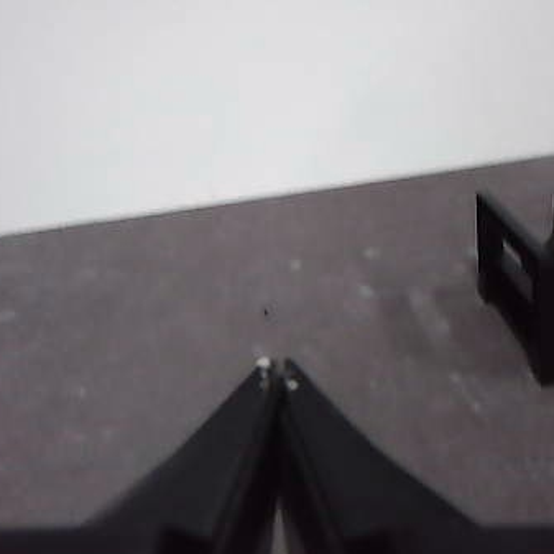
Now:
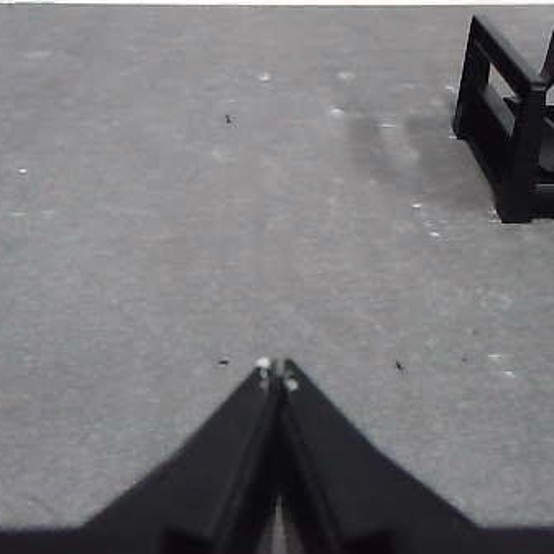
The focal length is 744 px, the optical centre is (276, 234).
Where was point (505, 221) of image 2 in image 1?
[543, 384]
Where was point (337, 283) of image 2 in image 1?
hidden
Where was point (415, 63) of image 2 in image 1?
[435, 232]
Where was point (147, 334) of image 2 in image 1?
hidden
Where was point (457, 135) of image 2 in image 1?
[484, 300]
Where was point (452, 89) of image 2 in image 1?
[473, 254]
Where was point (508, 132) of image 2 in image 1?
[528, 299]
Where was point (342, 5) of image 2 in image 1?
[360, 184]
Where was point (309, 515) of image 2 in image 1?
on the gripper
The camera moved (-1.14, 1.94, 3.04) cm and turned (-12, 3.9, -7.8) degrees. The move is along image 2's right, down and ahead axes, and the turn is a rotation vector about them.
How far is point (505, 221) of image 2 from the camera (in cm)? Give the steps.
In image 1: (543, 384)
Lens distortion: small
With the camera's turn undone = (543, 384) rotated by (12, -3.9, 7.8) degrees = (470, 255)
Parallax in x = 470 − 505 = -35 px
Pixels from centre = 470 − 276 = 194 px
Depth = (focal length × move right − pixels from centre × move ahead) ÷ parallax = (744 × (-1.14) − 194 × 3.04) ÷ (-35) = (-848.16 − 589.76) ÷ (-35) = -1437.92 ÷ (-35) = 41.1 cm
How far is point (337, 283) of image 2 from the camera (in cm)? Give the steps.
In image 1: hidden, so can't triangulate
Depth ≈ 35.8 cm
